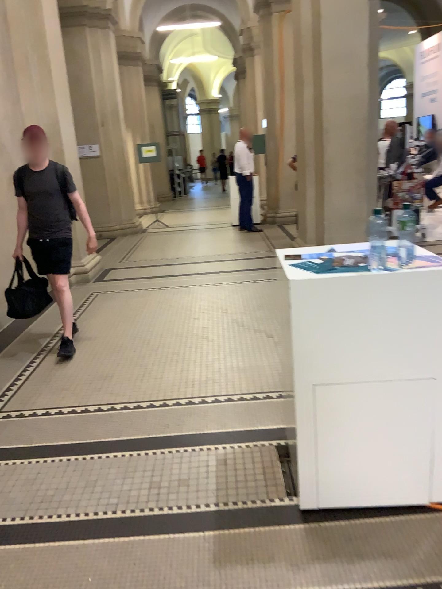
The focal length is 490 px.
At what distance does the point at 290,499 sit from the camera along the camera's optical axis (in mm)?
2086

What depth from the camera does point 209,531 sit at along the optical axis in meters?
1.96

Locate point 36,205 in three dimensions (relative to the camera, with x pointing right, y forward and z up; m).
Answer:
(-1.43, 3.82, 0.65)

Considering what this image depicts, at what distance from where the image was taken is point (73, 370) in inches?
140

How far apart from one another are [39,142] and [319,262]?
9.08ft

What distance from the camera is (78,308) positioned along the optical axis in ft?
16.2

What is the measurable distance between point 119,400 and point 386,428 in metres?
1.76

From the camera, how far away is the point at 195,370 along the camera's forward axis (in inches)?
135

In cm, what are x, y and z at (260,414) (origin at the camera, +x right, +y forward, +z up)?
(23, 278, -72)

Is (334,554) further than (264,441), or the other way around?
(264,441)

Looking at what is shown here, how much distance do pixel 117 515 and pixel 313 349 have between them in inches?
43.6

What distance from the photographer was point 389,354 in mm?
1780

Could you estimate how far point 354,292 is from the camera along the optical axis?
173cm

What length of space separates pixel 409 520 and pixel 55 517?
57.4 inches

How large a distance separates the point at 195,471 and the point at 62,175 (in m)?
2.57

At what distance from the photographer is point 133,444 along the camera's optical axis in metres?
2.59

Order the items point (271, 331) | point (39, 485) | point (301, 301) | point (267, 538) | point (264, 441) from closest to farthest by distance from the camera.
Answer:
point (301, 301)
point (267, 538)
point (39, 485)
point (264, 441)
point (271, 331)

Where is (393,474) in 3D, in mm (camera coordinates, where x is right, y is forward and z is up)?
(678, 1910, -726)

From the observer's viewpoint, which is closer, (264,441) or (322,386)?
(322,386)

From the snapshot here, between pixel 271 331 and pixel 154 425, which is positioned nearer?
pixel 154 425

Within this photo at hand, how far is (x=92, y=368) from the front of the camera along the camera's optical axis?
3.58 metres

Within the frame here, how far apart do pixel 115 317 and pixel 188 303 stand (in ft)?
2.44

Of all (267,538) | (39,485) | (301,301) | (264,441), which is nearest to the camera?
(301,301)
